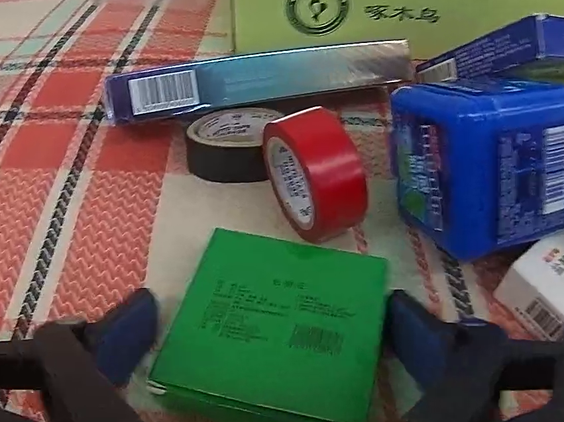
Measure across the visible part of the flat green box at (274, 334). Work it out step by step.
Real size ≈ 5.8 cm
Edge pixels: (174, 316), (380, 354)
Size in pixels = √((380 − 174)² + (354 − 316)²) = 209 px
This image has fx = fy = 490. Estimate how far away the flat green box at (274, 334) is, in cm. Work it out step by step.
Distance from the camera = focal length × real size / size in pixels = 490 × 5.8 / 209 = 13.6 cm
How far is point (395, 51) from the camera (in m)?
0.229
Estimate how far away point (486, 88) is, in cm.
15.5
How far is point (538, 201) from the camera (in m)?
0.149
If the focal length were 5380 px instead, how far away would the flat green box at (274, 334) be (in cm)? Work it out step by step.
Distance from the camera = focal length × real size / size in pixels = 5380 × 5.8 / 209 = 149.3 cm
